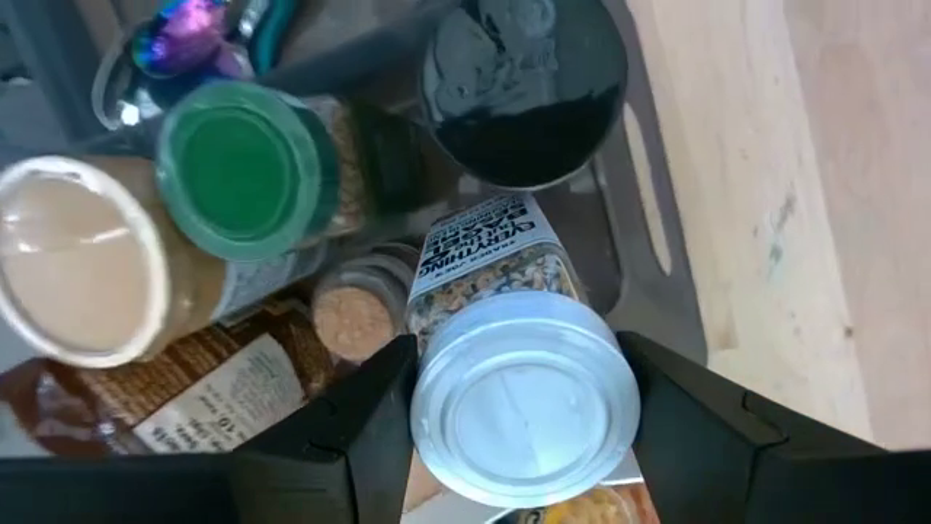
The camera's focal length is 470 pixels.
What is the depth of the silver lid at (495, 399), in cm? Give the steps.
True size ~ 4.0 cm
Edge pixels: (413, 399), (637, 399)
Size in the image = 637 - 413 = 224 px
Distance = focal length * true size / size in the image = 470 * 4.0 / 224 = 8.4 cm
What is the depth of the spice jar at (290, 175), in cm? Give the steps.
True size ~ 3.8 cm
Edge pixels: (290, 96), (290, 249)
Size in the image = 249 - 96 = 153 px
Distance = focal length * true size / size in the image = 470 * 3.8 / 153 = 11.7 cm
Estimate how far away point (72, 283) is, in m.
0.12
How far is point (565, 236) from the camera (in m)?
0.22
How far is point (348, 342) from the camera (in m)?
0.18
